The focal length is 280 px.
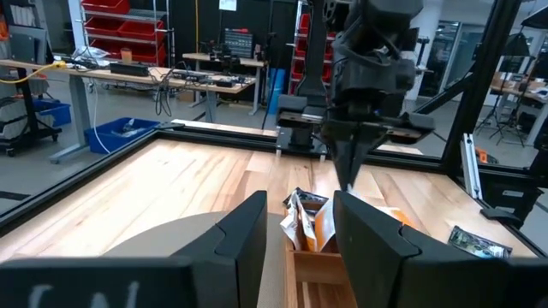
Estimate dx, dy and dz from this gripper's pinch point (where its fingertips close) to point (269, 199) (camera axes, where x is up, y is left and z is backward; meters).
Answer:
(-0.056, 0.022, -0.371)

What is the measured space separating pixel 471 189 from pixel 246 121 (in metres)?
2.978

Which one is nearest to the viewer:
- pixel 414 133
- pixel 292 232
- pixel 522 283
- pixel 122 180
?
pixel 522 283

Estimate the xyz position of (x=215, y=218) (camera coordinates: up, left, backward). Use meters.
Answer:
(-0.092, 0.090, -0.411)

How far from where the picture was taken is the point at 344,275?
0.300 metres

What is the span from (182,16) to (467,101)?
14.822ft

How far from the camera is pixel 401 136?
338 millimetres

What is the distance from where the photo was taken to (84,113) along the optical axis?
2450mm

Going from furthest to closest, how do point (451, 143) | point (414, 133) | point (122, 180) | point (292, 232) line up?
point (451, 143) → point (122, 180) → point (414, 133) → point (292, 232)

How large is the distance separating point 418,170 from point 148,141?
0.654 meters

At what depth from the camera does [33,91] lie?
7.629 ft

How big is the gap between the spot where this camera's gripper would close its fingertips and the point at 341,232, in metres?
0.021

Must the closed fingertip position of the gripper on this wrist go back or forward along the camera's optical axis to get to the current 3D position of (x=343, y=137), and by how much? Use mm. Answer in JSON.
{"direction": "forward", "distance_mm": 203}

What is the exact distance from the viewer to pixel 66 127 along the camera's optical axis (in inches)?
113.31

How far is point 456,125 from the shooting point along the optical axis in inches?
25.00

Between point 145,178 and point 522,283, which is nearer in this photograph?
point 522,283

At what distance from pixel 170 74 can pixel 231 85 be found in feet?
1.639

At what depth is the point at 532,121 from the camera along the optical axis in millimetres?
3902

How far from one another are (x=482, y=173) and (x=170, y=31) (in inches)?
174.33

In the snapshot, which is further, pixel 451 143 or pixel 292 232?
pixel 451 143

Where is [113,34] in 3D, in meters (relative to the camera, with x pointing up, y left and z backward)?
(1.747, 2.333, -3.933)

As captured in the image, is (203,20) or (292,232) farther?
(203,20)

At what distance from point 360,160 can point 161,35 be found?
446.7 cm

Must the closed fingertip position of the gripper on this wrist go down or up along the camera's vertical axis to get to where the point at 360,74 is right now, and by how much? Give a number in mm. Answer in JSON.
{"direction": "up", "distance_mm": 101}

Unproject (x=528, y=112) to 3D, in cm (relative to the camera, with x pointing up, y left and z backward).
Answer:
(63.3, -362.9, -394.4)

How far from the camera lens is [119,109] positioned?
337.7 centimetres

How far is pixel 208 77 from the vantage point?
209.4cm
